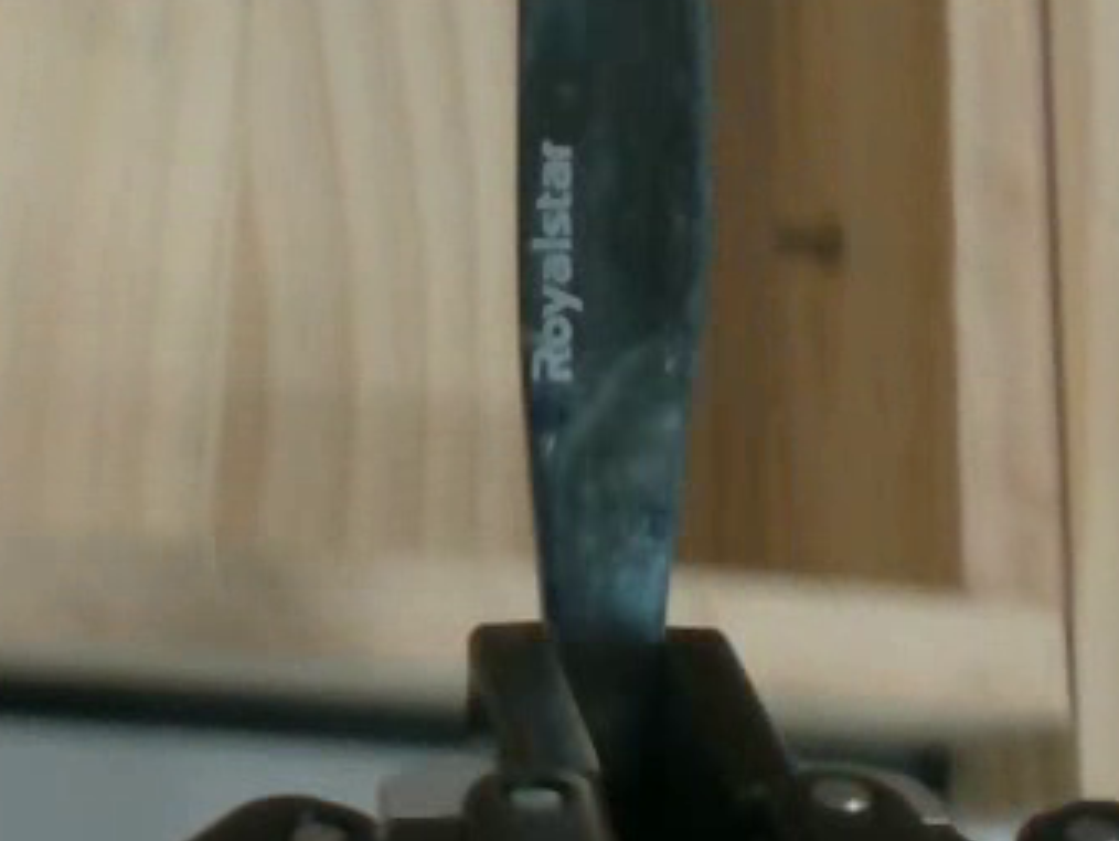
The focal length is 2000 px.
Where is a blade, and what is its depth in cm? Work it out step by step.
Pixel: (604, 210)
Endpoints: (518, 112), (706, 112)
Span in pixels = 706 - 518 = 188 px
Physical span ≈ 1.6 cm
Distance = focal length · physical span / span in pixels = 2000 · 1.6 / 188 = 17.0 cm
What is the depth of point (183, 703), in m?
0.30
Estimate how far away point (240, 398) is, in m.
0.38
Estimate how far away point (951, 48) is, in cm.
31.6
